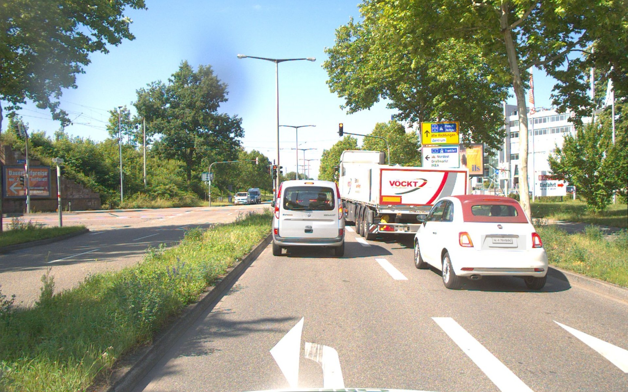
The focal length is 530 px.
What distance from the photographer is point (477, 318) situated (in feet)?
21.4

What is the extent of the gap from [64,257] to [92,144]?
53062 mm

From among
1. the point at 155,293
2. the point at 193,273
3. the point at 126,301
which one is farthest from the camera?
the point at 193,273

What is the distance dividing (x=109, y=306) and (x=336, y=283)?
4028mm

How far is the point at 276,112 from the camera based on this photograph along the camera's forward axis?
35916mm

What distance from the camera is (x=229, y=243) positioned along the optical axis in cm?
1304

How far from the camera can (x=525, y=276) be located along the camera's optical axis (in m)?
8.71

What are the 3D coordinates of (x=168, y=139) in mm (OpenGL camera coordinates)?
(-22340, 7563, -78604)

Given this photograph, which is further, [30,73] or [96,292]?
[30,73]

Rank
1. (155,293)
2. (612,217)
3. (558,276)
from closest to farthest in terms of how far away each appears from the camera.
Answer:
(155,293) → (558,276) → (612,217)

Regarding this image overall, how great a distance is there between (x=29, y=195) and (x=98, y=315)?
43.5 meters

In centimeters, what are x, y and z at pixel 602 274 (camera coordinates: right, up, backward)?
(476, -131, -888)

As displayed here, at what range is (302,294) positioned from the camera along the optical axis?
25.8 feet

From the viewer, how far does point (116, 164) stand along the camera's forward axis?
61488 mm

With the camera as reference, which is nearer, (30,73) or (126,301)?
(126,301)

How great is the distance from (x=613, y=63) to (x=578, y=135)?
11.5m

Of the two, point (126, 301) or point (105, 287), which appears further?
point (105, 287)

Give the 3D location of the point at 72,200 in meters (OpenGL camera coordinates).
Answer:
(-24.25, -0.68, -51.86)

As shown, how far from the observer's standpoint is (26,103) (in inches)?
905

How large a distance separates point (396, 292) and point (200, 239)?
23.4 feet

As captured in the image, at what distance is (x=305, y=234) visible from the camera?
12.2 meters

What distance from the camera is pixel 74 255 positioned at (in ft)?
47.0

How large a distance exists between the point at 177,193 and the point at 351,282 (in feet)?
190
